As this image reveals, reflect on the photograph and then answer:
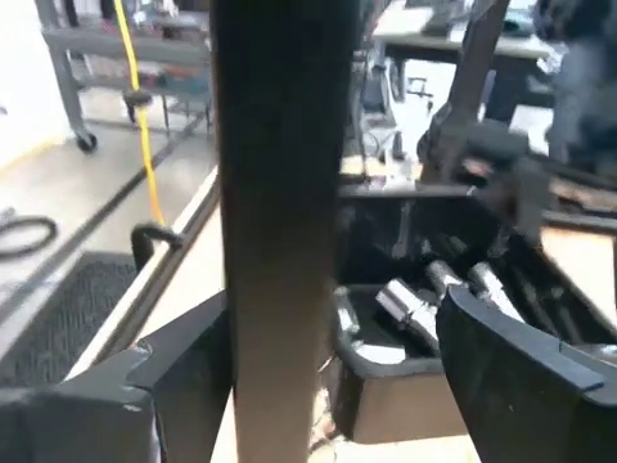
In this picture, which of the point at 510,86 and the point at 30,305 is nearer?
the point at 510,86

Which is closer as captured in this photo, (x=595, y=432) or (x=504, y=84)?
(x=595, y=432)

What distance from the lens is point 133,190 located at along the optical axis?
2.371 metres

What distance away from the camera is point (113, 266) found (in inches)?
34.16

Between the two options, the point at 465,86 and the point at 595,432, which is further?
the point at 465,86

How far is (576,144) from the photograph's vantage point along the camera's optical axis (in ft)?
0.897

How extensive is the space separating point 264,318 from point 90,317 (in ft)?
2.607

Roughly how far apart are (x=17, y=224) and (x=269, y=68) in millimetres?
2487

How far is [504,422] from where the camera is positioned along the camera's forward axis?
0.253 feet

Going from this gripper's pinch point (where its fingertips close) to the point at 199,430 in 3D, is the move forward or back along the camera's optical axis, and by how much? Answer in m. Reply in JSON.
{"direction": "back", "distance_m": 0.035}

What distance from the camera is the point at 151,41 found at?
2105mm

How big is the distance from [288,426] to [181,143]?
300.3 cm

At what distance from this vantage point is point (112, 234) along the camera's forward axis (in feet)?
6.666

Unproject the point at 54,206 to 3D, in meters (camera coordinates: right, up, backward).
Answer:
(-1.359, 0.134, -2.201)

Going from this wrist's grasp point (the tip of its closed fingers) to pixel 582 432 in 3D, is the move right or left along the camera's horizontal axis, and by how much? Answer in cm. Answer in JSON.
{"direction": "right", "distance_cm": 3.0}

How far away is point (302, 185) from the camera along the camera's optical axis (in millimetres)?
62

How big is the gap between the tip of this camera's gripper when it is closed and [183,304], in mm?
440

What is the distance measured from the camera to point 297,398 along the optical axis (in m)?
0.086

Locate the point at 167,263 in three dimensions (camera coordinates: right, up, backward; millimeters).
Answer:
(-190, -43, -560)

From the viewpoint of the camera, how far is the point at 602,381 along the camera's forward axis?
2.38 inches

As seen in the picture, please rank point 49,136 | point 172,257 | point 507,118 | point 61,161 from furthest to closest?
point 61,161
point 507,118
point 49,136
point 172,257

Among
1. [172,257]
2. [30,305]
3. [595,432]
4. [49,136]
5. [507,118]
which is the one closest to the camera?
[595,432]

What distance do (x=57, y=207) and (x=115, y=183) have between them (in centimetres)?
34.6

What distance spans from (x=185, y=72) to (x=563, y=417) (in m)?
2.565

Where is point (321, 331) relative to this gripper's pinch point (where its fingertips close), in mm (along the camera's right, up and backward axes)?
(-7, 2, 32)

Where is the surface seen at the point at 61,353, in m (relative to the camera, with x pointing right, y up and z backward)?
(-0.415, -0.203, -0.686)

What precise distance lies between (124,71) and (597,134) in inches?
104.51
